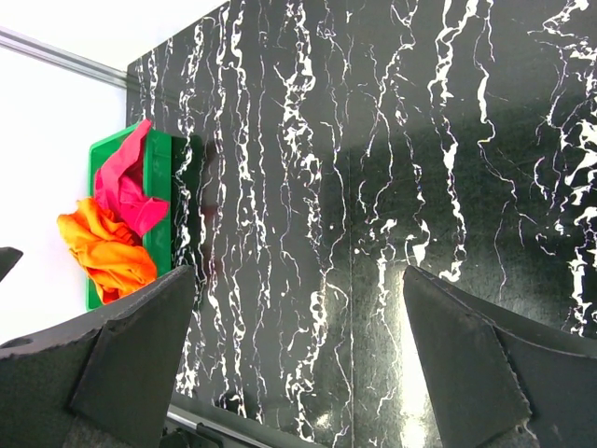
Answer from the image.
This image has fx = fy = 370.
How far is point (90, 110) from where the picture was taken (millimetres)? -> Estimated at 830 mm.
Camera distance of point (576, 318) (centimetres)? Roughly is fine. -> Looks like 32 cm.
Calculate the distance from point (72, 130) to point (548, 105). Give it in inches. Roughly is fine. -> Best guess: 34 in.
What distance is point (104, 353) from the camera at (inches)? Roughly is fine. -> The depth is 3 in.
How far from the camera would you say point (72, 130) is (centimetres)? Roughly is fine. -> 80 cm, roughly.
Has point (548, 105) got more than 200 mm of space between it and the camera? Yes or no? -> yes
